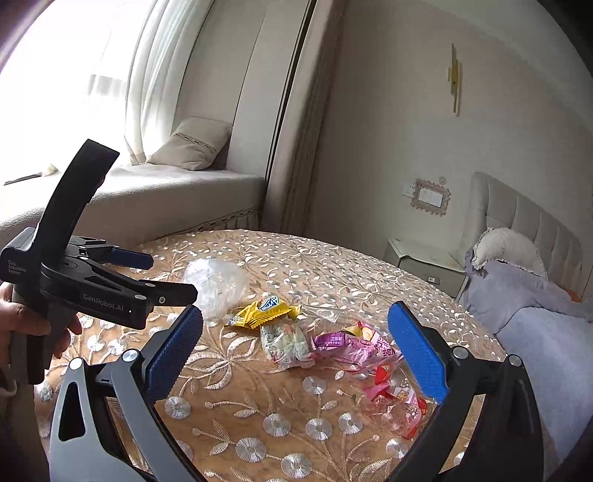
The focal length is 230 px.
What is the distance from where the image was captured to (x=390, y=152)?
126.8 centimetres

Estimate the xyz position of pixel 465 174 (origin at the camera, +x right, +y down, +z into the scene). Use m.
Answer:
(1.144, -0.470, 1.165)

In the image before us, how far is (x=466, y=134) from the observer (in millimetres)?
1082

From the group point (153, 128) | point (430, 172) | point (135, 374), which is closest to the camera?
point (135, 374)

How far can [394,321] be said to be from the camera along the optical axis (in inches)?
4.03

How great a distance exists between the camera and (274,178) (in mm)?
984

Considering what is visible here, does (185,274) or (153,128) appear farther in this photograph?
(153,128)

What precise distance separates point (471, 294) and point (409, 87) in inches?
52.41

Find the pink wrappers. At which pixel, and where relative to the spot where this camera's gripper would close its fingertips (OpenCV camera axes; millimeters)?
[356, 345], offset (69, 80, 110)

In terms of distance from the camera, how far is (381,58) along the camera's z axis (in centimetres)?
106.8

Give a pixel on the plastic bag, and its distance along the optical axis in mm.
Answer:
(217, 282), 257 mm

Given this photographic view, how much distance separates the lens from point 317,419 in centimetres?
16.4

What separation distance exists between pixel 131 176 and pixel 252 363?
2.086 feet

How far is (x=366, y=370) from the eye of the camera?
0.759 feet

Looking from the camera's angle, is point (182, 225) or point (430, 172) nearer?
point (182, 225)

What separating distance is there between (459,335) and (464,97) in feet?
5.329

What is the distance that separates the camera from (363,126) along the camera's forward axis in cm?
125.5

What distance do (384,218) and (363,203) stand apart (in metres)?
0.174

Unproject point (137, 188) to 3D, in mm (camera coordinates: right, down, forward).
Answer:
(-336, -118, 390)
